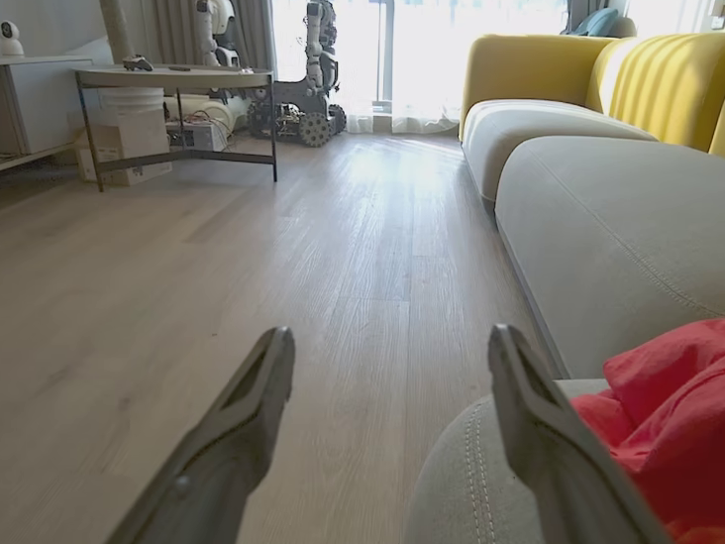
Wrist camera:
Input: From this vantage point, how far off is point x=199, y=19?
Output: Somewhere near 3.232 meters.
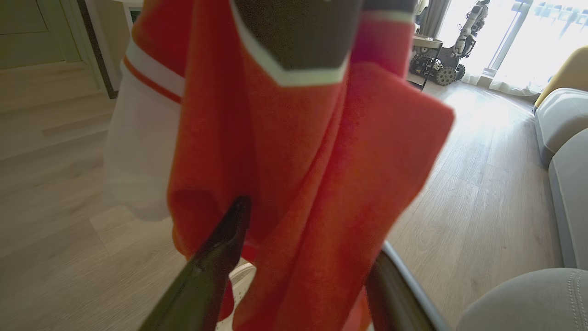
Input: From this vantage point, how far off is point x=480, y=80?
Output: Somewhere near 3.127 meters.
